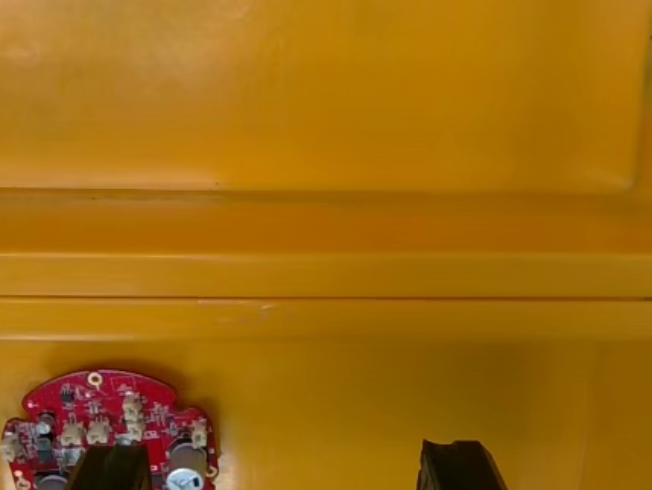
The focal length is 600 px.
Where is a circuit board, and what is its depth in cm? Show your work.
Position in the image: (60, 423)
Opposite edges: (1, 437), (211, 430)
Span in pixels = sqrt((211 - 1)**2 + (437 - 430)**2) = 210 px
Real span ~ 9.0 cm
Depth = focal length * real span / span in pixels = 600 * 9.0 / 210 = 25.7 cm
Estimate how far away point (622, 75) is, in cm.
24.5
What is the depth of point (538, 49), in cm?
24.2
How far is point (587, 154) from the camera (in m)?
0.252
